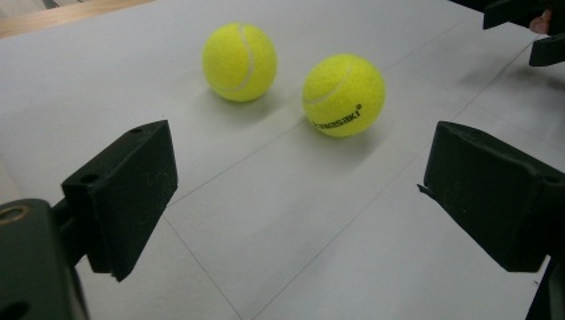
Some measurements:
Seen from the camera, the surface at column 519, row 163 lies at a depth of 6.5 centimetres.
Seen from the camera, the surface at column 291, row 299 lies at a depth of 16.5 centimetres.
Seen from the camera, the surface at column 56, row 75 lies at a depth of 27.4 centimetres.
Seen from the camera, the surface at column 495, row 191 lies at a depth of 7.1 centimetres.
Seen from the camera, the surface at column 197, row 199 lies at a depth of 20.1 centimetres.
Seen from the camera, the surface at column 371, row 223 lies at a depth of 20.2 centimetres.
